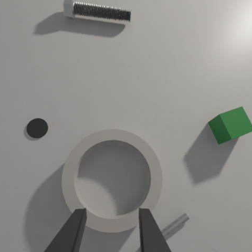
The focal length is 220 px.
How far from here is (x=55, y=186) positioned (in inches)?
9.07

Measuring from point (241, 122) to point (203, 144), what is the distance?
0.047m

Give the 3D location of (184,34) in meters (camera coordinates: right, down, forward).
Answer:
(0.081, -0.126, 0.297)

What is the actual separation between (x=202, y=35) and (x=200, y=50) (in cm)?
2.5

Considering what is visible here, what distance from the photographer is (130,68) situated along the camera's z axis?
276 millimetres

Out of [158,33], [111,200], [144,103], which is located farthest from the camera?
[158,33]

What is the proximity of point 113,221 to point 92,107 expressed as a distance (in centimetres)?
12.8

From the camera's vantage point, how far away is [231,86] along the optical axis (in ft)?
0.915

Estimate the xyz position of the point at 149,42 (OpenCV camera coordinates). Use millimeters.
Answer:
(32, -112, 290)

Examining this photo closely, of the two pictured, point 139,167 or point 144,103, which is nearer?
point 139,167

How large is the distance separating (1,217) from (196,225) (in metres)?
0.201

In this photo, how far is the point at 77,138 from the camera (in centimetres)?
24.7

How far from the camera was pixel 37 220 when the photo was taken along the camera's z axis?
0.220 metres

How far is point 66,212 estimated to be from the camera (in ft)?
0.734

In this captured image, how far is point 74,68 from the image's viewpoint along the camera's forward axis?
271mm

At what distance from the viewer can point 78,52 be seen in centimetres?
27.9

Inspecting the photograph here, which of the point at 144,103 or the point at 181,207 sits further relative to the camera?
the point at 144,103

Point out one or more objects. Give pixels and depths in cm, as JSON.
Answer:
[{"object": "bolt", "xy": [94, 11], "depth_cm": 27.8}, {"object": "coin", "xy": [37, 128], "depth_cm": 24.5}, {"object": "cube", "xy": [230, 125], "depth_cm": 23.1}]
